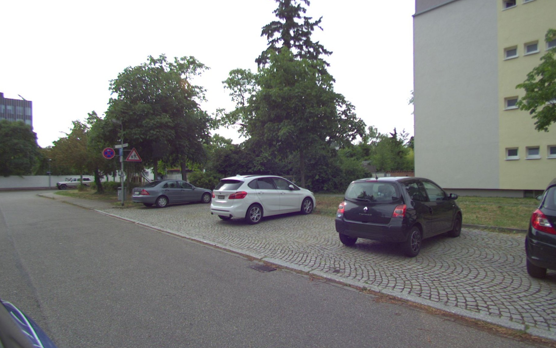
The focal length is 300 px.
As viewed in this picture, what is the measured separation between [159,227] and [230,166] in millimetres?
19450

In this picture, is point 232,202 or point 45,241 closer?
point 45,241

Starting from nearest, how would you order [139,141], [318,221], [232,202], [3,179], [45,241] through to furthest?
[45,241]
[232,202]
[318,221]
[139,141]
[3,179]

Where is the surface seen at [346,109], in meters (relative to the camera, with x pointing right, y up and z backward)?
(3.28, 2.99, -14.62)

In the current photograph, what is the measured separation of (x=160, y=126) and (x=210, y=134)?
3.67 m

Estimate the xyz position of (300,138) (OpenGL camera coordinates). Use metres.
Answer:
(1.09, 1.64, -14.57)

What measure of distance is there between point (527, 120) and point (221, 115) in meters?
21.5

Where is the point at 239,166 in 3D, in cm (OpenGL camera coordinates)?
(-368, 64, -2867)

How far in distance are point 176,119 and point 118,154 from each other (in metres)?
4.78

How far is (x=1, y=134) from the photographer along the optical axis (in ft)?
138

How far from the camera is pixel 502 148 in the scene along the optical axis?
17579 mm

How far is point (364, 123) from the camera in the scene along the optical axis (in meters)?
14.6

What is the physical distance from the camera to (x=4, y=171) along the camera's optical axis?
1726 inches

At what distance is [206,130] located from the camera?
19.3 metres

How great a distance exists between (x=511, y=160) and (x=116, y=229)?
782 inches

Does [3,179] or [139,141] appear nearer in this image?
[139,141]

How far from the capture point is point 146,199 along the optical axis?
48.7 feet

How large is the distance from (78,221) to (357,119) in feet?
41.2

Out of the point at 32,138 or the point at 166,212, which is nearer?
the point at 166,212

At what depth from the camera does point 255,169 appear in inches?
1052

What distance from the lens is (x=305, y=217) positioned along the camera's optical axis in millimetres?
11208

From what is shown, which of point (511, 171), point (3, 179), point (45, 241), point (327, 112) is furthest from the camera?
point (3, 179)

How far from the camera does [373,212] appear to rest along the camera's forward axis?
19.5ft
